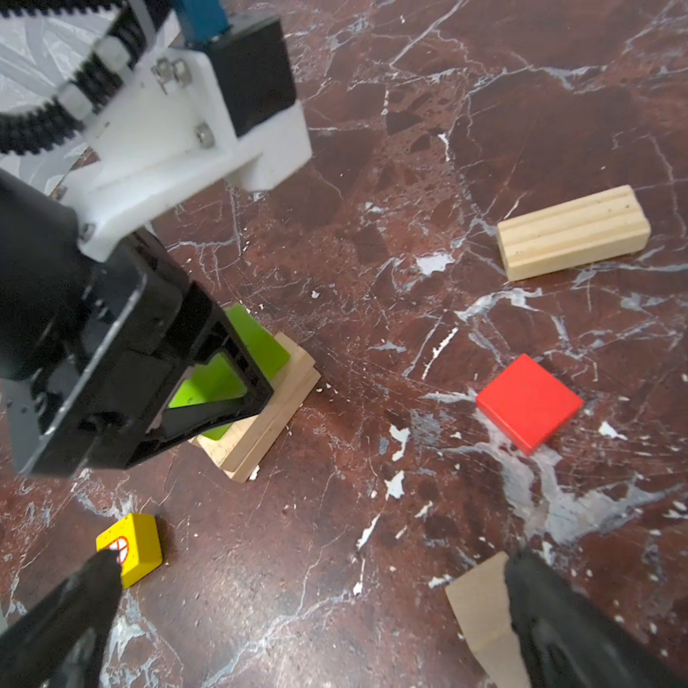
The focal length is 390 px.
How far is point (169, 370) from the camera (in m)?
0.13
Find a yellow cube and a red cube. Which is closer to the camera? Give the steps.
Yellow cube: pixel (130, 536), depth ≈ 22.4 cm
Red cube: pixel (527, 402), depth ≈ 17.0 cm
Comparison: 17.0 < 22.4
Answer: red cube
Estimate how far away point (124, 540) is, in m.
0.23
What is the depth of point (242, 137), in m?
0.13
